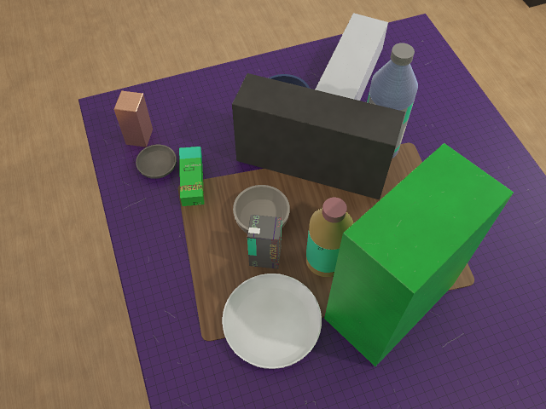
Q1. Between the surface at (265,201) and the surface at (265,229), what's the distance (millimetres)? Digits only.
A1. 129

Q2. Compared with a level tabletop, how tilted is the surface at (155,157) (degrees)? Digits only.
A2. 0

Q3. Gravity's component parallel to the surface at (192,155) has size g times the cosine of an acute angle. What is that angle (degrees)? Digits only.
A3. 90

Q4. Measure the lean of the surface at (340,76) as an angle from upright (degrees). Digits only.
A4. 90

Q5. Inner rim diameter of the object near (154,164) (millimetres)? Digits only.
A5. 60

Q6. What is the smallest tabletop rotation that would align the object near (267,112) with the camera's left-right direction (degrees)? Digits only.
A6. 18

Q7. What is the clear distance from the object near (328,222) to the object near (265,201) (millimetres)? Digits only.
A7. 45

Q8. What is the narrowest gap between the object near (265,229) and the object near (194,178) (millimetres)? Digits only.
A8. 104

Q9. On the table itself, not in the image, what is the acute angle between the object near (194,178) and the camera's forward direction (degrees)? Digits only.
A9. 6

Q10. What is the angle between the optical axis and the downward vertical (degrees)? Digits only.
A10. 32

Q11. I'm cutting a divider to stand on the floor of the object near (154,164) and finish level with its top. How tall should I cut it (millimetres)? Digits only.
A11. 9

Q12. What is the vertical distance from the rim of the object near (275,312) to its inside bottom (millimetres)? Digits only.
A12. 15

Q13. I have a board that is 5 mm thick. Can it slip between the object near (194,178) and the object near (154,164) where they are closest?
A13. yes

